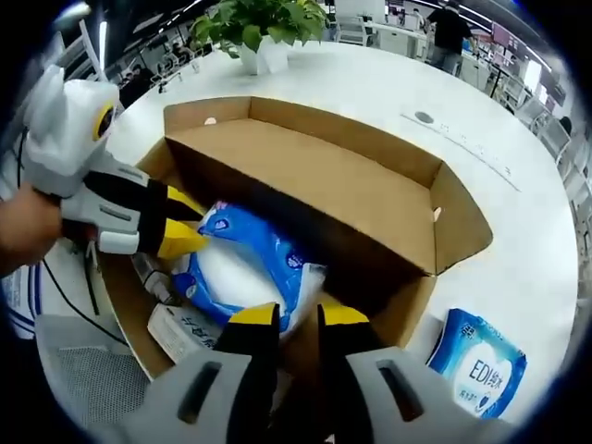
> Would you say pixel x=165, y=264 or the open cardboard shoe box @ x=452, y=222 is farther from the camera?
Pixel x=165, y=264
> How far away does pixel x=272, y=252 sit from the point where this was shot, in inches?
5.3 inches
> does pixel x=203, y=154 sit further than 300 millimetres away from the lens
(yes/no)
No
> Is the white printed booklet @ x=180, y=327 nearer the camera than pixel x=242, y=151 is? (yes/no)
Yes
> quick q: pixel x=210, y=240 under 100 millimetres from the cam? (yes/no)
No
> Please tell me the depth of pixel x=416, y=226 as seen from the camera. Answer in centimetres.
11.4 centimetres
